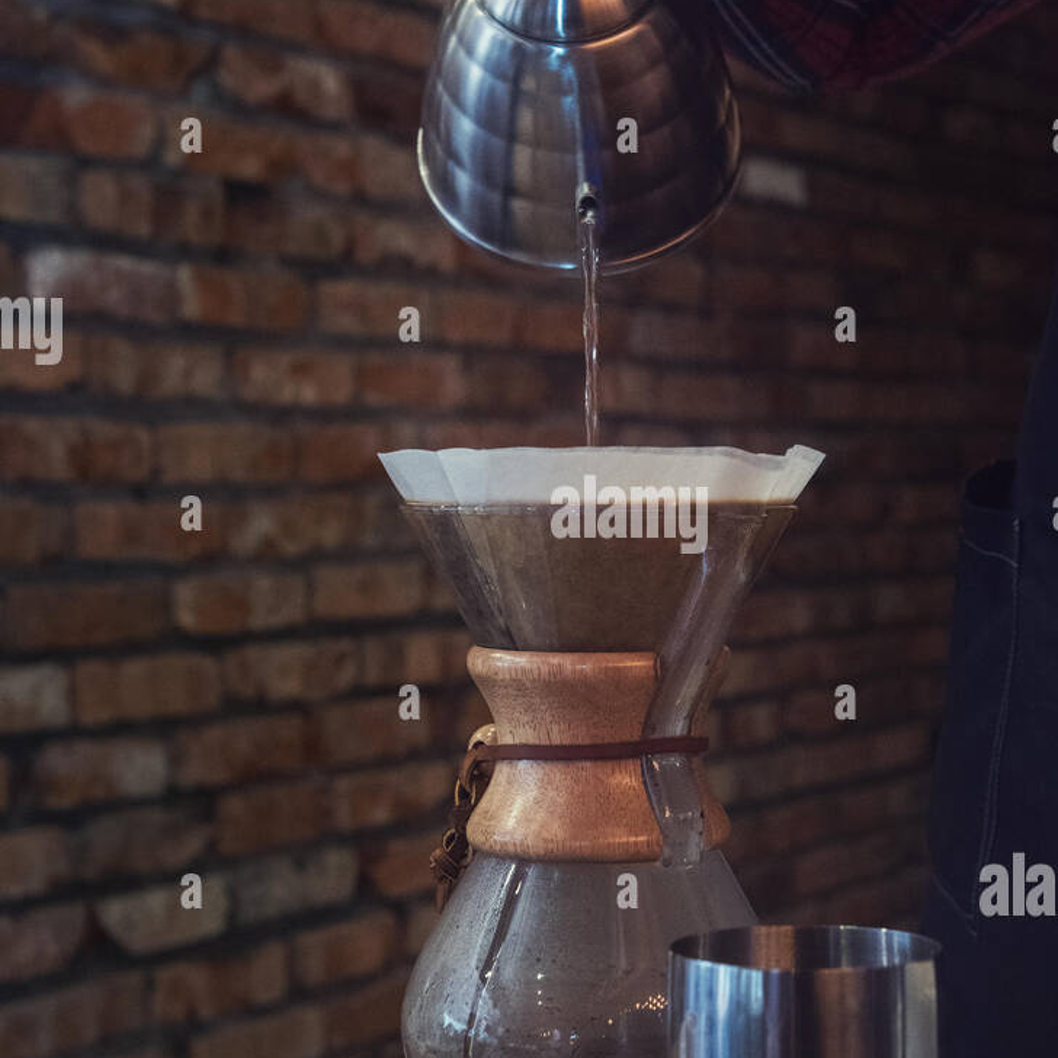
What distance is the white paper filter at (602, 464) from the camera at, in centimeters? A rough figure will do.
95 cm
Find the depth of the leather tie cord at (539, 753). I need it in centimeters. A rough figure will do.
99 cm
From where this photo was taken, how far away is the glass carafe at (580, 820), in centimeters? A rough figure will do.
97 cm
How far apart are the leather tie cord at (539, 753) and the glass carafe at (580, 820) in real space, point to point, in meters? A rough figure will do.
0.03 m
